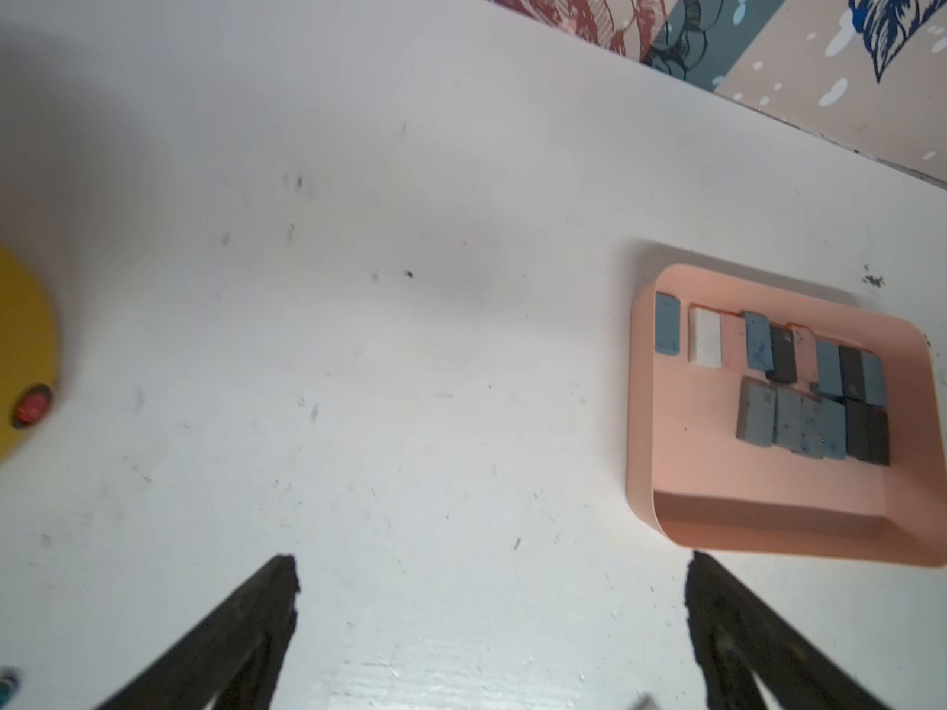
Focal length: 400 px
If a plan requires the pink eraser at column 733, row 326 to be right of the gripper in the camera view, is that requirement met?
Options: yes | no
yes

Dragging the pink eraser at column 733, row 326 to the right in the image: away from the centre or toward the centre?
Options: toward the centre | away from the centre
away from the centre

